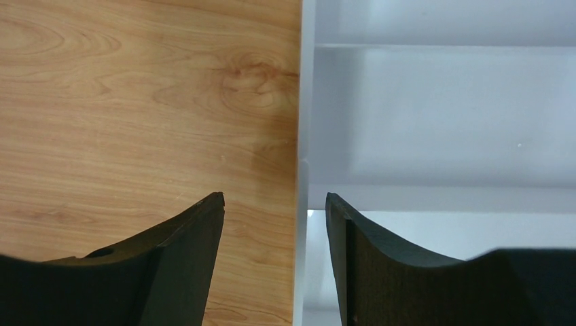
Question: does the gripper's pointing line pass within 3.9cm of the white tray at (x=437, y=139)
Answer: Nope

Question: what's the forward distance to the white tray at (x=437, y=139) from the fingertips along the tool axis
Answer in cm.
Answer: 4.1cm

